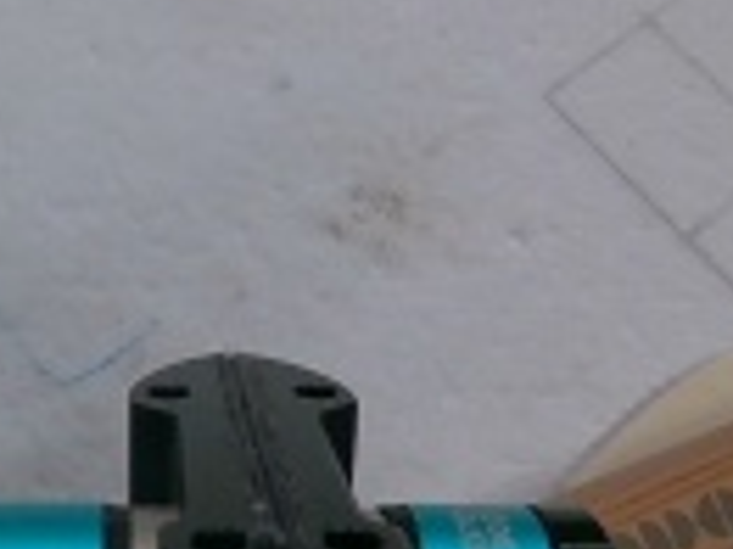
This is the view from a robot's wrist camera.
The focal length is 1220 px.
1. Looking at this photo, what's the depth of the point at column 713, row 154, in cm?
around 16.1cm
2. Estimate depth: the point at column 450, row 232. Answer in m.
around 0.146m
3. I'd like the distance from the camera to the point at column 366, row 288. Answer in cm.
around 13.9cm
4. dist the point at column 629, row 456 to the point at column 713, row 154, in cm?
around 4.3cm
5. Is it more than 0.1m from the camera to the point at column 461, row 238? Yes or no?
yes
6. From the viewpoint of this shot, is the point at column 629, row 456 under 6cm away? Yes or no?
no
